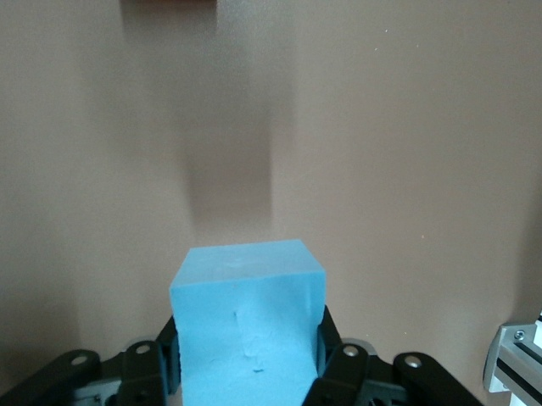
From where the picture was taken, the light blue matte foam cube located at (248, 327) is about 0.130 metres away.
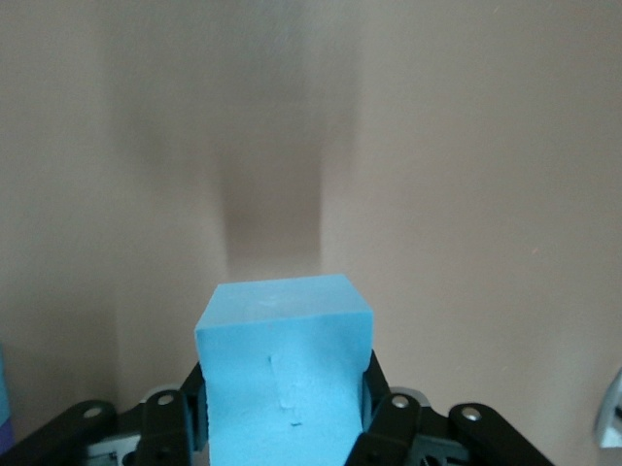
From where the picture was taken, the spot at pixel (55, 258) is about 0.241 metres away.
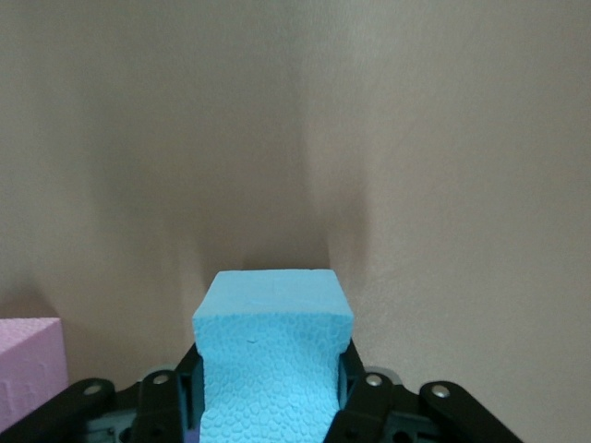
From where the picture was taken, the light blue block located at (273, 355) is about 0.130 metres away.
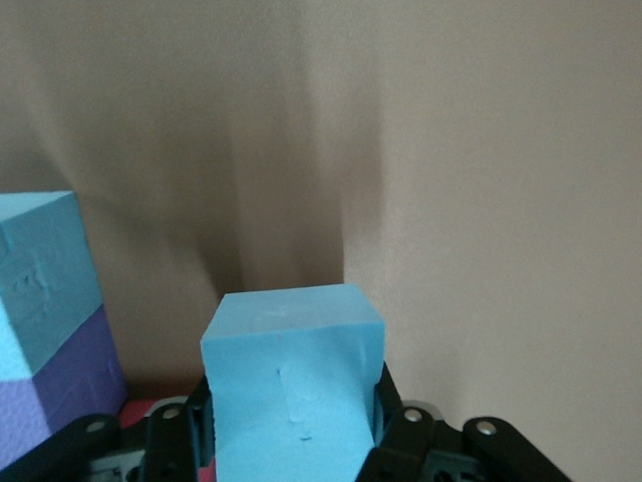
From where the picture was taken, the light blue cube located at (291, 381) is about 0.130 metres away.
